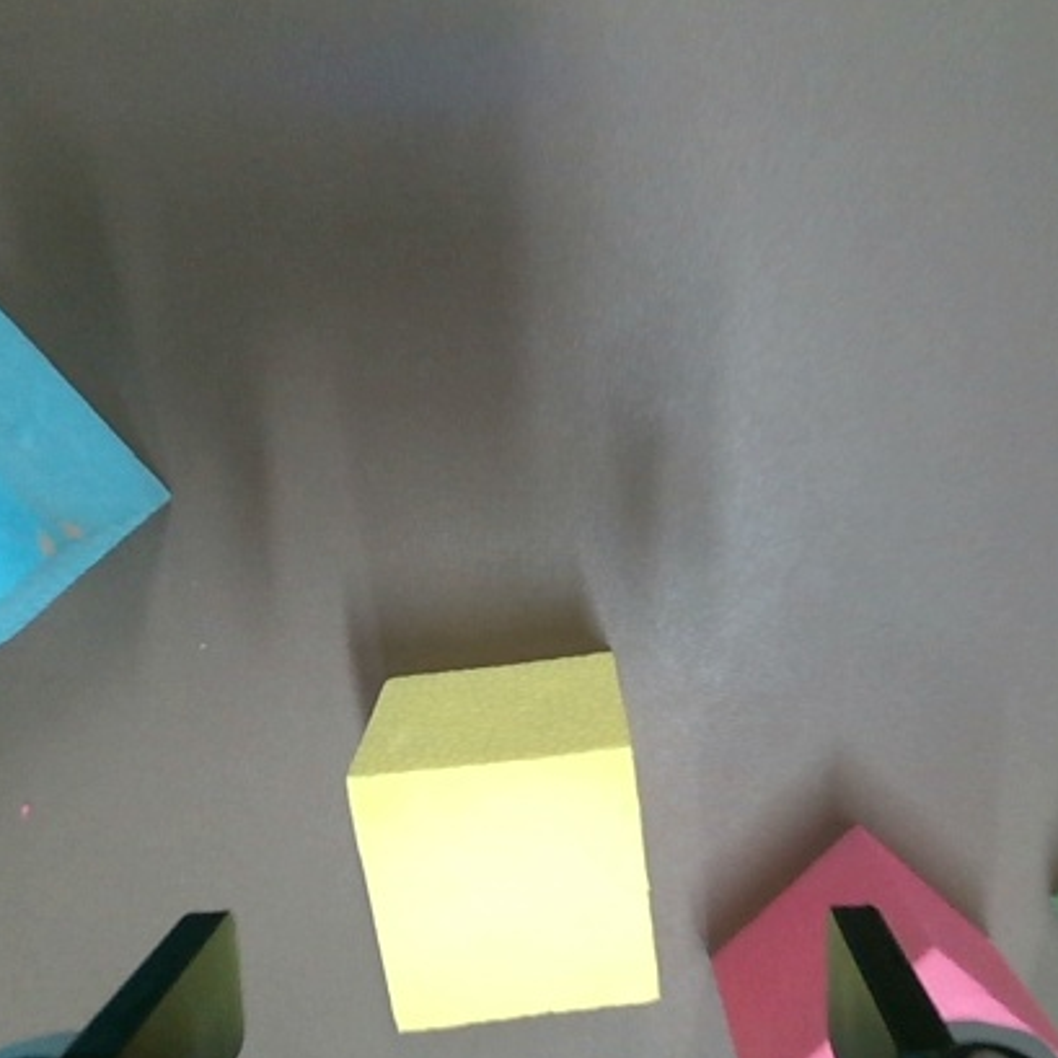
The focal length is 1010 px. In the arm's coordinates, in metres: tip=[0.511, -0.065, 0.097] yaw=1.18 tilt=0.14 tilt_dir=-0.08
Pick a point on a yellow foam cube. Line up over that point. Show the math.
Yellow foam cube: at (495, 800)
Where the gripper would land: (537, 798)
Error right in the image: about -0.009 m
Error up in the image: about 0.000 m
Image right, in the arm's axes = (cos(yaw), sin(yaw)) = (cos(1.18), sin(1.18)) = (0.381, 0.925)
Image up, in the arm's axes = (-sin(yaw), cos(yaw)) = (-0.925, 0.381)
Move = error right * image right + error up * image up = -0.009 * (0.381, 0.925) + 0.000 * (-0.925, 0.381) = (-0.003, -0.008) m
Goal = tip + move = (0.511, -0.065) + (-0.003, -0.008) = (0.508, -0.073) m
Distance to move = sqrt((-0.003)^2 + (-0.008)^2) = 0.009 m
Lined up before the move (within 0.02 m)? 0.009 < 0.02, so yes
